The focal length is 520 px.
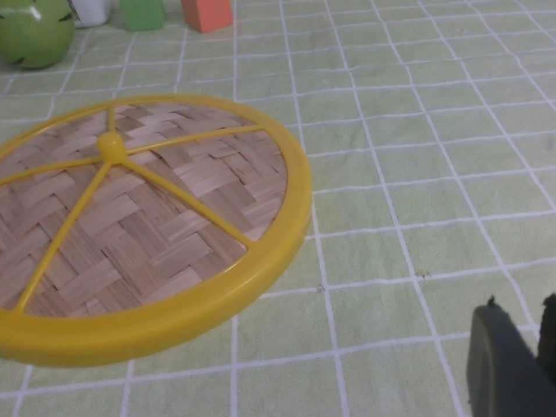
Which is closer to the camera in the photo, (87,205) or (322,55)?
(87,205)

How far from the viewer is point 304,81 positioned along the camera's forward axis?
0.44m

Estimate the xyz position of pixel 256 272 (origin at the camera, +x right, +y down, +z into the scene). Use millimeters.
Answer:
(-11, 32, 267)

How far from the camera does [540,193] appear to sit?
317 millimetres

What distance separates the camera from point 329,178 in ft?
1.13

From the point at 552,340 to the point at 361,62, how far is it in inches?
15.49

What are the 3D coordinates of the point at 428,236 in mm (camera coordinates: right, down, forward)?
(87, 16, 298)

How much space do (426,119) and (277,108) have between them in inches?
4.50

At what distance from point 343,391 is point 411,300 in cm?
6.2

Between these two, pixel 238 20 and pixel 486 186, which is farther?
pixel 238 20

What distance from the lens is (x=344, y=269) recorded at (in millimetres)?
286

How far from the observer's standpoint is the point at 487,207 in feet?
1.02

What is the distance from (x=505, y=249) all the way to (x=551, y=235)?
30mm

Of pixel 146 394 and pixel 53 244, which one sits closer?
pixel 146 394

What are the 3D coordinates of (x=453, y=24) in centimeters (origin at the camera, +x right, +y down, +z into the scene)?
(16.9, -17.7, 49.9)

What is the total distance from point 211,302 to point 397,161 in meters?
0.17

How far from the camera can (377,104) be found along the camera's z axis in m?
0.41

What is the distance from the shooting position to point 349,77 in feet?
1.44

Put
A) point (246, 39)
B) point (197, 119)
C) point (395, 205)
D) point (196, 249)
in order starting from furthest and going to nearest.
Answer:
point (246, 39) > point (197, 119) > point (395, 205) > point (196, 249)

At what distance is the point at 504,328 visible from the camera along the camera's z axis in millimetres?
95

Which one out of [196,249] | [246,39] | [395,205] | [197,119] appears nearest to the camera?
[196,249]

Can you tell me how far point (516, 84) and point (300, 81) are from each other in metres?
0.17

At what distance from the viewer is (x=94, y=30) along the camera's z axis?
1.793 ft
